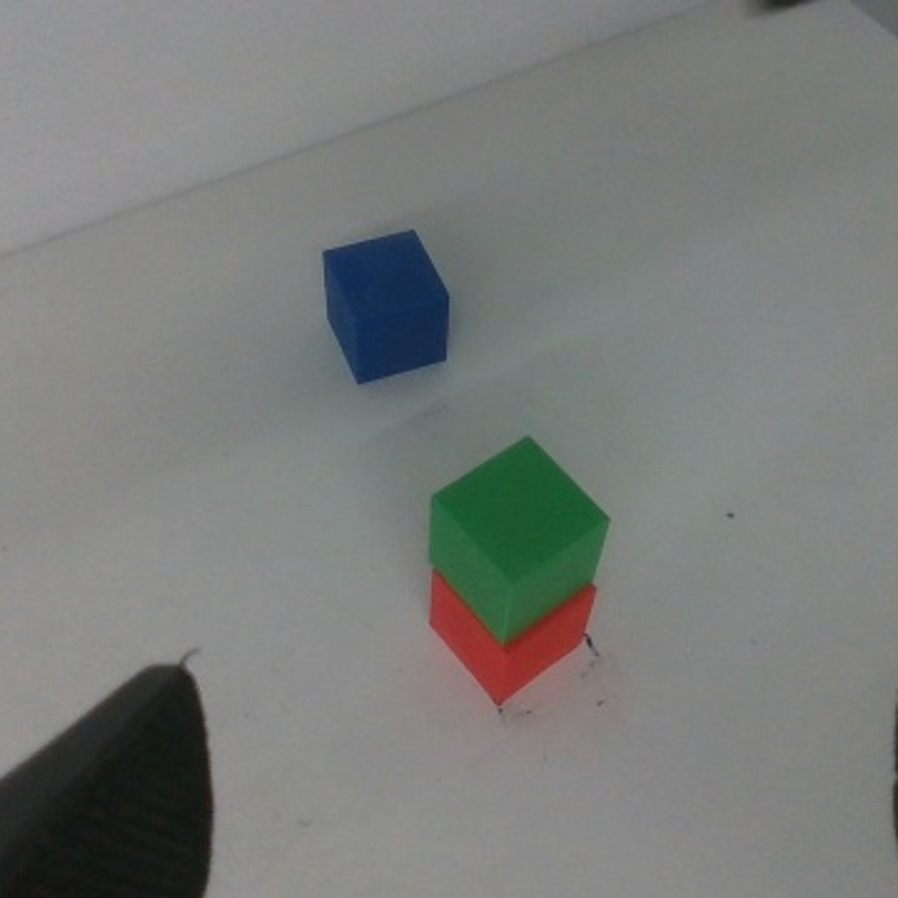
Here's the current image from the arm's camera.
(1) Exchanging the blue cube at (382, 283) with the green cube at (517, 522), does the green cube at (517, 522) travel toward the image's left or right side?
1) left
2) right
Solution: 1)
(2) Turn this photo 90° to the right: does the blue cube at (382, 283) end up above or below the green cube at (517, 522)?
1) below
2) above
Solution: 2)
